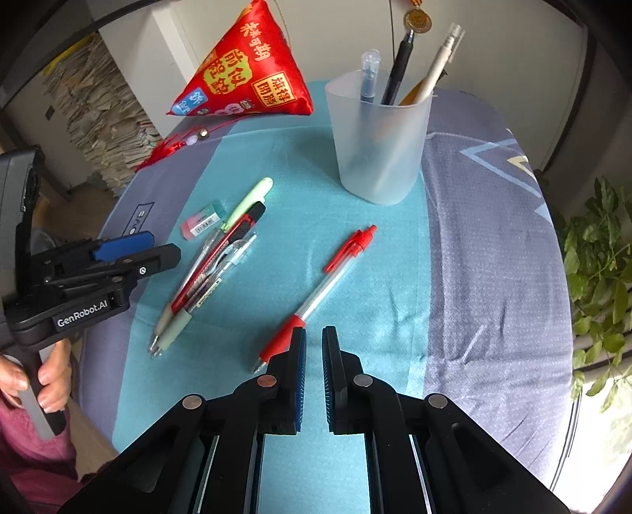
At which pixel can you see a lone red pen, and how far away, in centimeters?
(320, 292), 17.0 centimeters

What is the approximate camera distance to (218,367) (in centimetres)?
15.8

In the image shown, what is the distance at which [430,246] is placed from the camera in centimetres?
17.2

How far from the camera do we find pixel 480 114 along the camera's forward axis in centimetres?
23.9

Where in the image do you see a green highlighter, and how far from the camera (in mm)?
[248, 201], 210 mm

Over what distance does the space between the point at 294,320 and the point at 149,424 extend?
0.535 feet

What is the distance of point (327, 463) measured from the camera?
4.66 inches

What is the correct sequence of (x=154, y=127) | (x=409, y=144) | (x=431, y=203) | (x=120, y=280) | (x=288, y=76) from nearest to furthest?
(x=120, y=280) → (x=409, y=144) → (x=431, y=203) → (x=288, y=76) → (x=154, y=127)

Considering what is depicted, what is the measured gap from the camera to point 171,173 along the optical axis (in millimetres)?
282

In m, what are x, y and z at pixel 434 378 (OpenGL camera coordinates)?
(0.076, -0.068, -0.129)

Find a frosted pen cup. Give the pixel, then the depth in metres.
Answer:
(379, 138), 0.137 metres

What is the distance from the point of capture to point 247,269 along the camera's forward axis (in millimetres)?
190

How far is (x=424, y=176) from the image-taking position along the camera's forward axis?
202 millimetres

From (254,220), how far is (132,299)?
15.4 cm

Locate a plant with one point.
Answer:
[600,276]

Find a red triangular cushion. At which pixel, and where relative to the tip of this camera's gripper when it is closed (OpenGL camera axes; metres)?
(245, 79), offset (-0.088, 0.277, -0.101)

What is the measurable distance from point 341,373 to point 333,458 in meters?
0.089

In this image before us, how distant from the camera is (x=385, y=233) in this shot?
0.602ft

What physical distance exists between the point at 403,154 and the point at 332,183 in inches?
3.22

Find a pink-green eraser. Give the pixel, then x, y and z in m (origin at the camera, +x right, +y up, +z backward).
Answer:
(203,220), at (-0.105, 0.048, -0.212)

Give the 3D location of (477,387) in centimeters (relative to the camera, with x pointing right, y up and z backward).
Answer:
(10.8, -7.7, -11.9)

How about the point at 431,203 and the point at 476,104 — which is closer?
the point at 431,203

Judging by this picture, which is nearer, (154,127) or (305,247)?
(305,247)
